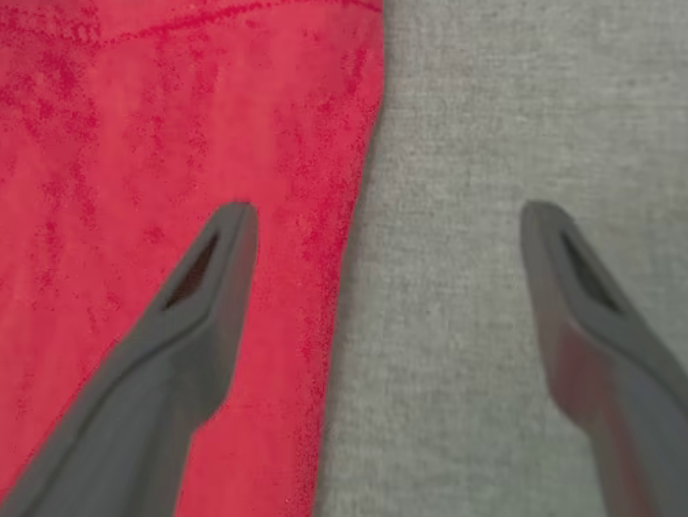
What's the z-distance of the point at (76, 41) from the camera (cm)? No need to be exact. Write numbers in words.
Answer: eighteen centimetres
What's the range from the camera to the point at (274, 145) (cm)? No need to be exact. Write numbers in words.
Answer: sixteen centimetres
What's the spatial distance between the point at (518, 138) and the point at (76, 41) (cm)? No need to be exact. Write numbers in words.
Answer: twelve centimetres
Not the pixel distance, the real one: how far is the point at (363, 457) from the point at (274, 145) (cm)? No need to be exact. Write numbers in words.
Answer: seven centimetres
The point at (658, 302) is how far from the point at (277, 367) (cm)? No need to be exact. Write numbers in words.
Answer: eight centimetres
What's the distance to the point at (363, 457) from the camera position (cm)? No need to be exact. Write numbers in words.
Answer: fourteen centimetres
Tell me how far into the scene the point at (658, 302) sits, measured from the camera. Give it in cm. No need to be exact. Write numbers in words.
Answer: thirteen centimetres
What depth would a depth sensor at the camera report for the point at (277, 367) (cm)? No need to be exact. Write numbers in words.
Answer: fifteen centimetres
